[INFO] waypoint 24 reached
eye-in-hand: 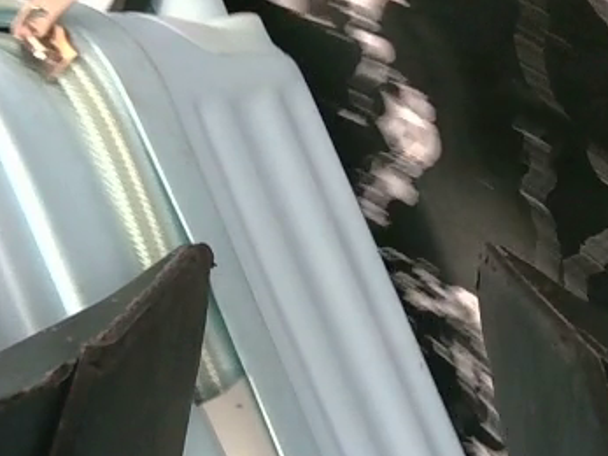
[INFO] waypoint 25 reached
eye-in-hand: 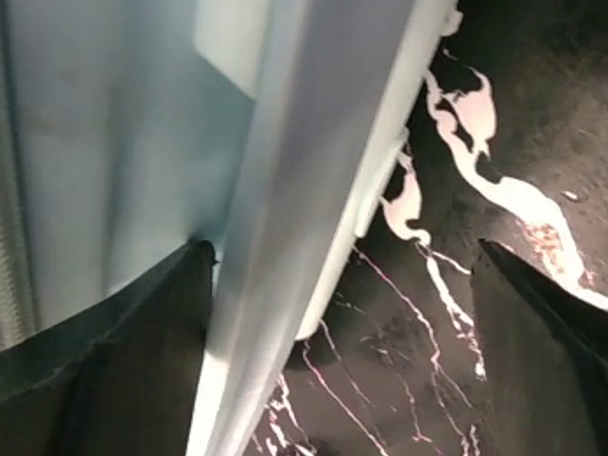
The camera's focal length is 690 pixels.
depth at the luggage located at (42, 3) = 7.7 centimeters
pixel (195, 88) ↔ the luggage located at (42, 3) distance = 3.1 centimeters
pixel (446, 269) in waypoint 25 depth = 22.1 centimeters
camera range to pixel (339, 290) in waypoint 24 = 20.7 centimeters
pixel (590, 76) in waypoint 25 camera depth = 15.6 centimeters
